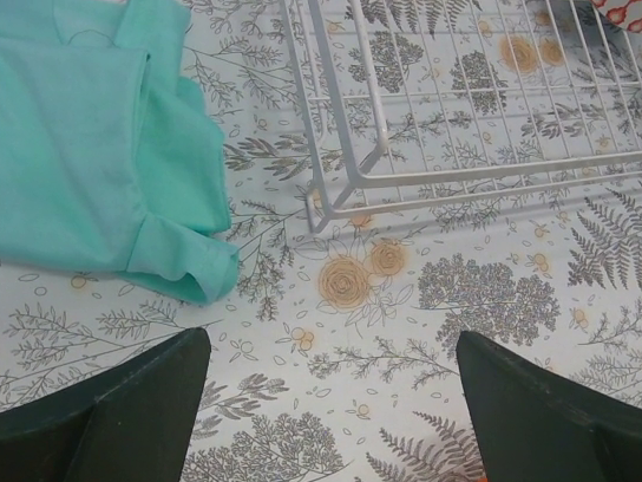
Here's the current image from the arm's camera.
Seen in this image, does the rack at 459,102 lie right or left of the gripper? right
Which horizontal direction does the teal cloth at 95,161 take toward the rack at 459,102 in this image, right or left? right
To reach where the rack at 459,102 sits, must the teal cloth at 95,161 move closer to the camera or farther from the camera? farther
